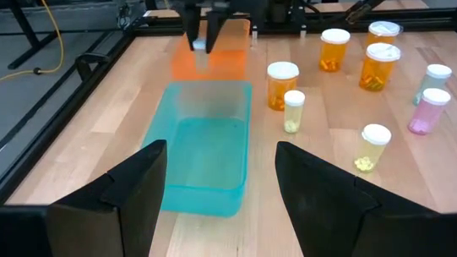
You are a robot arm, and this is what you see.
Drag the pink-tinted bottle near (x=435, y=97) horizontally toward the nearest side edge of the frame. Which of its sides is at the back, left or right? Format: JSON
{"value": "left"}
Which way should a virtual pan shift the view, right or left, so that the pink-tinted bottle near (x=435, y=97) drifts toward the edge? Format: JSON
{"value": "left"}
